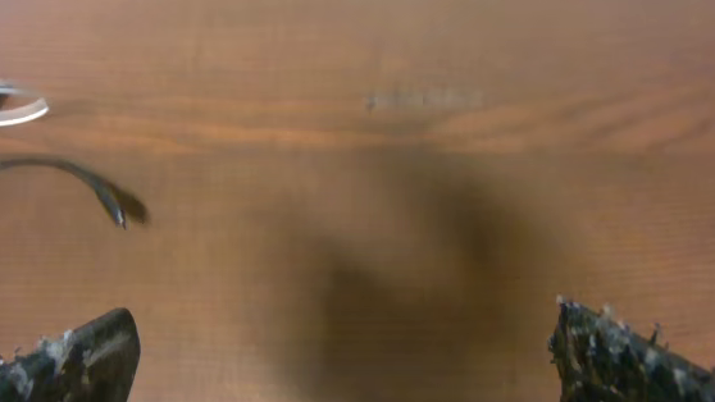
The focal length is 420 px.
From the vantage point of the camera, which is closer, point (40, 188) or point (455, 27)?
point (40, 188)

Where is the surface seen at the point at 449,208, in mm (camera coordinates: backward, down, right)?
(-252, 4, 54)

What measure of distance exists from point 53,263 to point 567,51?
380 millimetres

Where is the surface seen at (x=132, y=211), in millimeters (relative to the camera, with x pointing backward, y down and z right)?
(-244, 7, -136)

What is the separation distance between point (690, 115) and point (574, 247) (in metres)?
0.147

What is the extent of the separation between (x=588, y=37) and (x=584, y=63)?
0.107 feet

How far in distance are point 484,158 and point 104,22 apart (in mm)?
322

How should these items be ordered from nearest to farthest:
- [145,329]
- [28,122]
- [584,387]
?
[584,387] < [145,329] < [28,122]

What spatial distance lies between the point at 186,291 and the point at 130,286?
1.25 inches

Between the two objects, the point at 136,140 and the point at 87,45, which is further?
the point at 87,45

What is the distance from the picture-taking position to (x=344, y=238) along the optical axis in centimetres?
23.9

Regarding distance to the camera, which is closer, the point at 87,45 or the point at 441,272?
the point at 441,272

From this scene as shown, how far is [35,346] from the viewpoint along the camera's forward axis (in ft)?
0.661

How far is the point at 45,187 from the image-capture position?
0.819 ft

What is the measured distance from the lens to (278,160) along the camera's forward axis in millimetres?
266

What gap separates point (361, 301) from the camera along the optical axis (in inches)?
8.68

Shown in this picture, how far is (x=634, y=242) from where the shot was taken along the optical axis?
24.4cm

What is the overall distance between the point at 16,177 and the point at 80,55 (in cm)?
11.5

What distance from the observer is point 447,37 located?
33.3cm

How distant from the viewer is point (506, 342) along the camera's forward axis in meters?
0.212

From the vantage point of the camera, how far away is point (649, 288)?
0.230 m

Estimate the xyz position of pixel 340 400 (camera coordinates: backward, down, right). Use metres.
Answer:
(-0.195, 0.094, -0.008)

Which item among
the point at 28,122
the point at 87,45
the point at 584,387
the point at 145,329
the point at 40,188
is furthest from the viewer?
the point at 87,45
